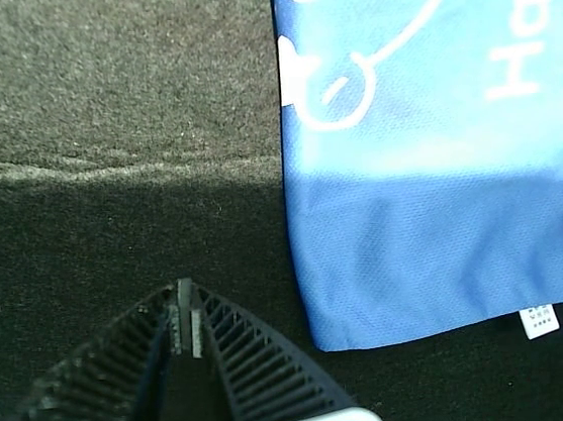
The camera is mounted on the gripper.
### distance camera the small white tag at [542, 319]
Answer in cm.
21.6 cm

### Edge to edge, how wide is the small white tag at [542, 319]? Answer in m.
0.016 m

